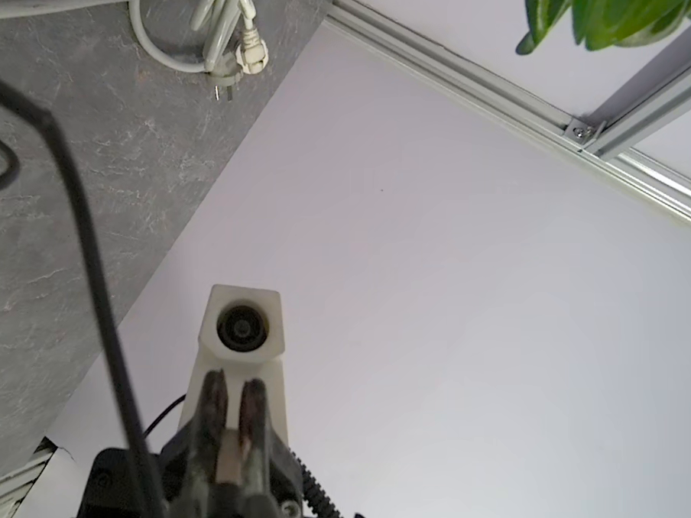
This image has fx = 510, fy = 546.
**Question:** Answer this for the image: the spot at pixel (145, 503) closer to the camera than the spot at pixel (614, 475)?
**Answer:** yes

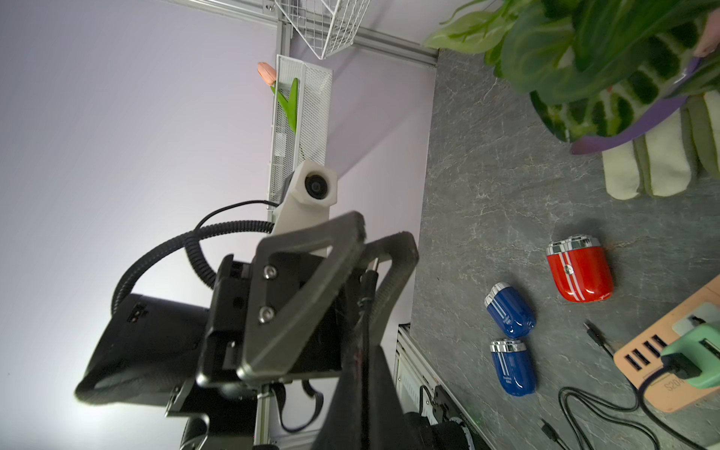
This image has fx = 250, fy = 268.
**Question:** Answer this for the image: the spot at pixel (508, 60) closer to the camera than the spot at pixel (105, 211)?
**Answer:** yes

